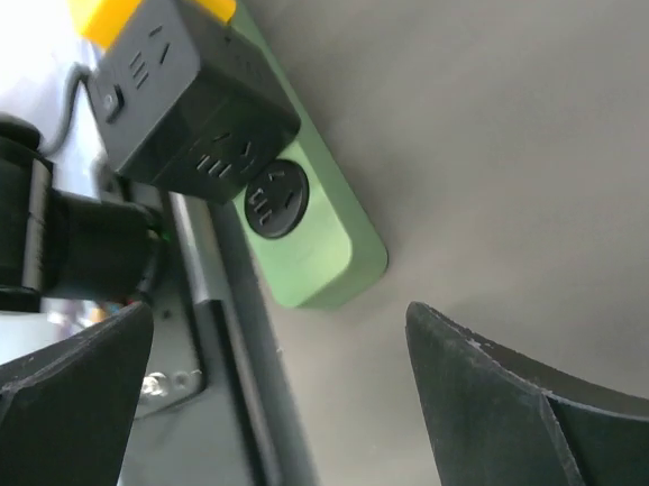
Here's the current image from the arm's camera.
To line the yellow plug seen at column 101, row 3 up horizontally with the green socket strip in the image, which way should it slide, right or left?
Right
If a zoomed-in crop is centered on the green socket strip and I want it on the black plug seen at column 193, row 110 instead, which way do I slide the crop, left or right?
Left
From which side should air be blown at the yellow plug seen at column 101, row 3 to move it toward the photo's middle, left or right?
Left
